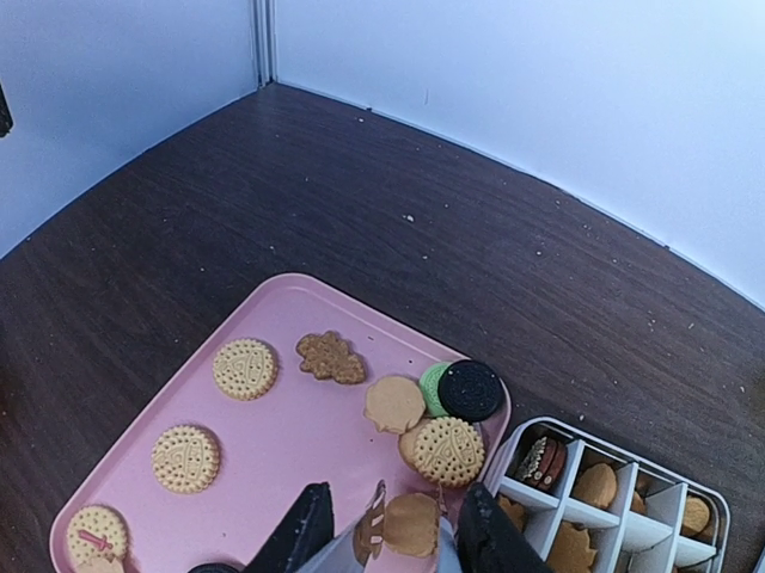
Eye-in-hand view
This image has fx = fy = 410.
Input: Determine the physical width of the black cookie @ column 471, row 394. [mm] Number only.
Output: 45
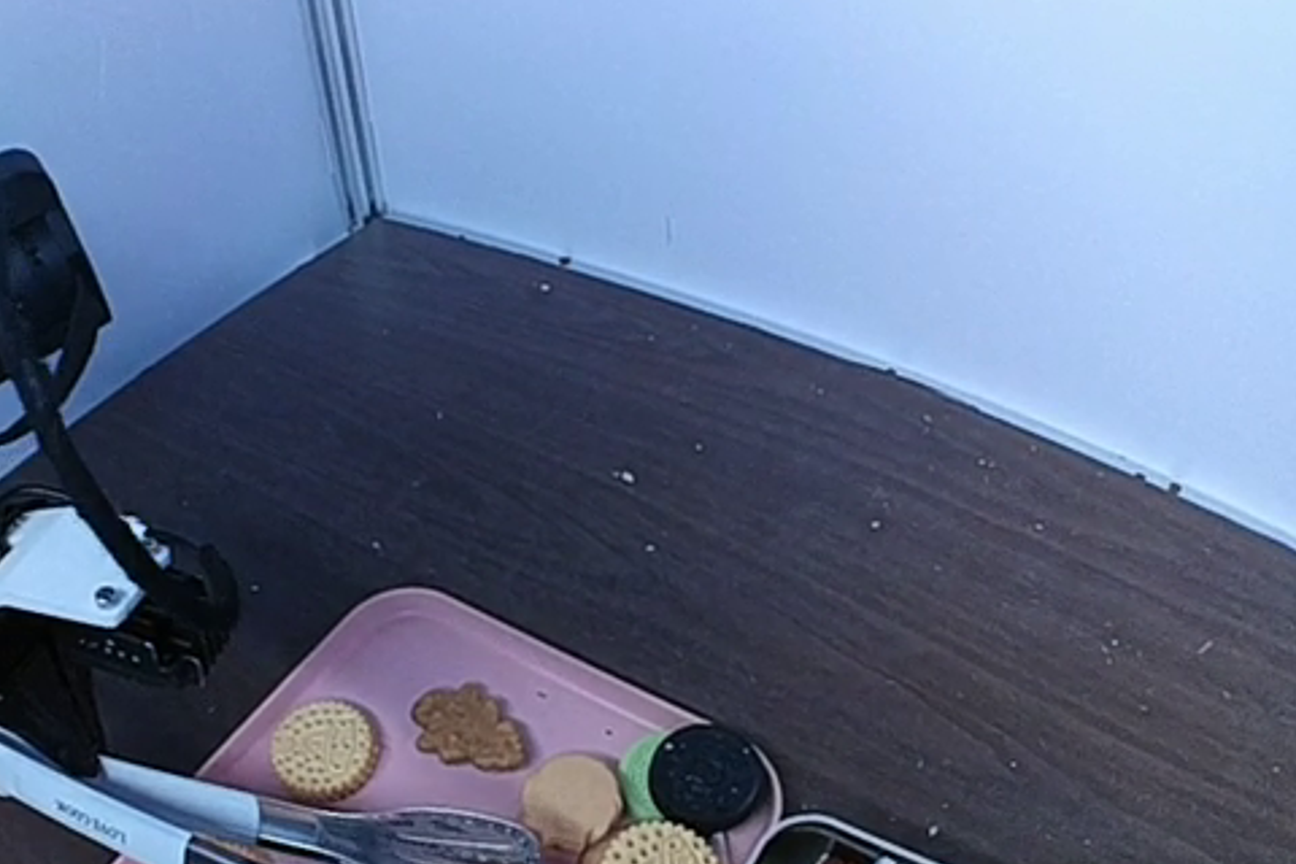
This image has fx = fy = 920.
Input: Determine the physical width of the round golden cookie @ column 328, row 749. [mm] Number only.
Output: 46
